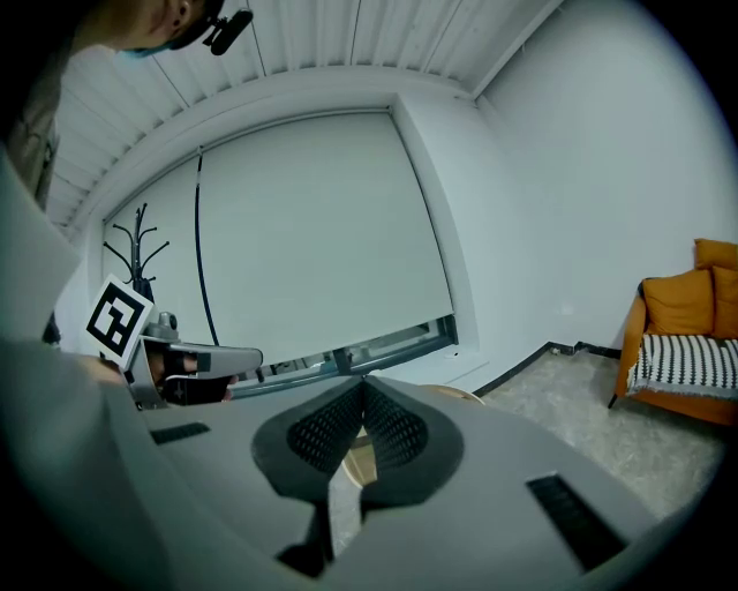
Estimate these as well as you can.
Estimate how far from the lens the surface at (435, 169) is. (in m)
Roughly 0.997 meters from the viewpoint.
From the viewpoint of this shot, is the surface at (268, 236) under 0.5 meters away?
Nope.
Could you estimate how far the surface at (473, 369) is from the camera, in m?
The depth is 1.032 meters.
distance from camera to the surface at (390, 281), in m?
1.139 meters or so.
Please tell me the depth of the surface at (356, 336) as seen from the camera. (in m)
About 1.099 meters.
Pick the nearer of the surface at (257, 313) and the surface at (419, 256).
The nearer one is the surface at (257, 313).
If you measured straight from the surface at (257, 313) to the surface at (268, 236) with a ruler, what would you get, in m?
About 0.508 meters, straight-line.
